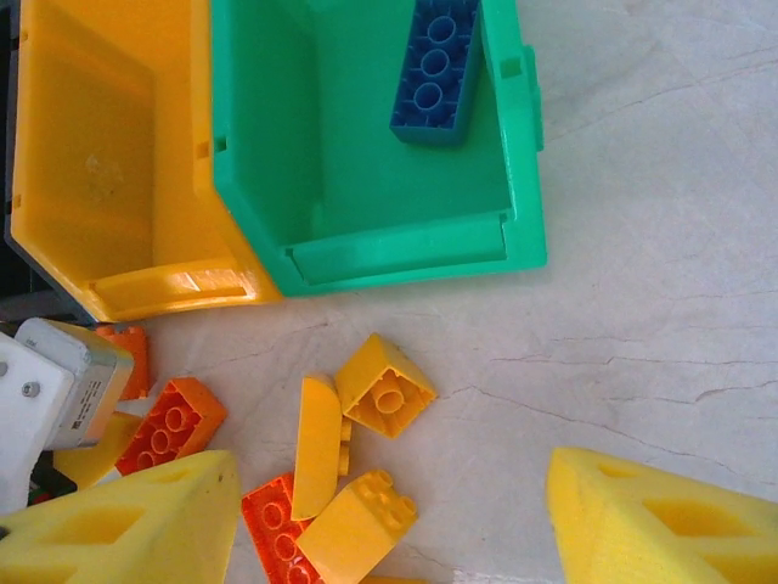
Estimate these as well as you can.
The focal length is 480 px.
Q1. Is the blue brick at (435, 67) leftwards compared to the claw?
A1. nope

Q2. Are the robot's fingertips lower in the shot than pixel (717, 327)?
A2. yep

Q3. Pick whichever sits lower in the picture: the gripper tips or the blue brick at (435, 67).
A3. the gripper tips

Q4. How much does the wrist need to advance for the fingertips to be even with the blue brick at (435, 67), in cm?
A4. 18.1 cm

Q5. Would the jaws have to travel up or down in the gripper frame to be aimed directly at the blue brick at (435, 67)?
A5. up

